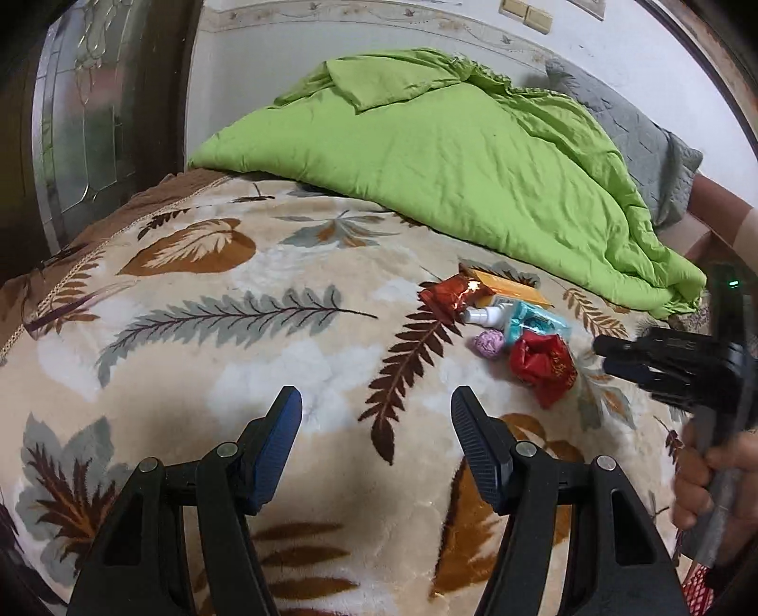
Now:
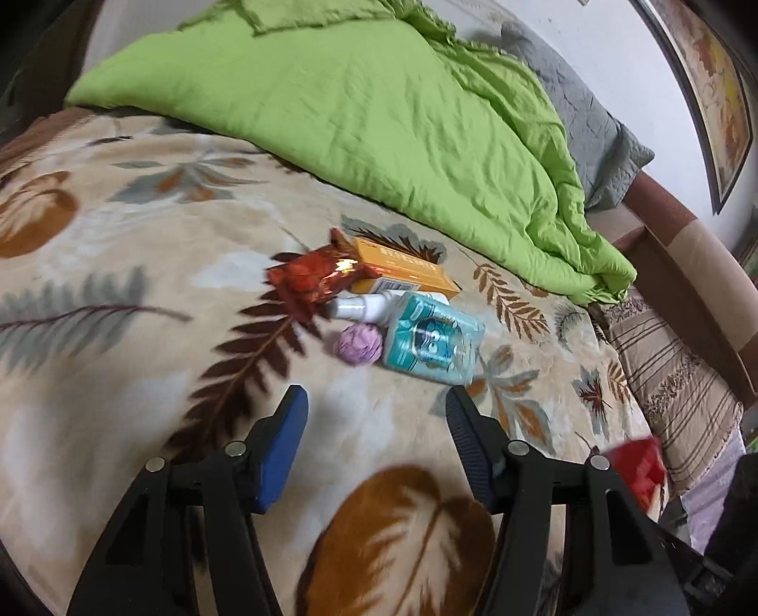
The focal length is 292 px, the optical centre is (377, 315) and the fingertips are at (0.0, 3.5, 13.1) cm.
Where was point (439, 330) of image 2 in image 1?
[538, 326]
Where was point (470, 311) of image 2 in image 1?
[561, 318]
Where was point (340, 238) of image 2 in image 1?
[466, 269]
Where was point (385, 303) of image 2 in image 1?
[501, 312]
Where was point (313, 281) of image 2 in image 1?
[453, 296]
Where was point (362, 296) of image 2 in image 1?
[485, 308]
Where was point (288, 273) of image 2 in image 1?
[435, 292]
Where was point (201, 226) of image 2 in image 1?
[369, 262]
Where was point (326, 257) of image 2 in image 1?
[460, 280]
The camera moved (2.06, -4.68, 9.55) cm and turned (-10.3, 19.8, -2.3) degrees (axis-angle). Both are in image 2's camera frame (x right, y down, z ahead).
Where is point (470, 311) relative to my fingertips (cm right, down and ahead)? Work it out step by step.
Match in image 1: (561, 318)
Lens distortion: too large to triangulate
Depth ≈ 31.0 cm
Right of the camera ≈ 10.2 cm
Down from the camera ≈ -0.5 cm
From the fingertips = (right, down, depth) − fingertips = (10.2, -0.5, 31.0) − (0.0, 3.5, 13.1) = (10.2, -4.0, 17.9) cm
If I closed now, would that point be between the fingertips? no
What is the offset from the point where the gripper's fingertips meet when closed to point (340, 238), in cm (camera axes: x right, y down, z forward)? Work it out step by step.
Match in image 1: (466, 269)
Lens distortion: too large to triangulate
Depth ≈ 20.8 cm
Right of the camera ≈ -2.7 cm
Down from the camera ≈ -5.7 cm
From the fingertips = (right, down, depth) − fingertips = (-2.7, -5.7, 20.8) − (0.0, 3.5, 13.1) = (-2.7, -9.2, 7.7) cm
If I closed now, would that point be between the fingertips? no
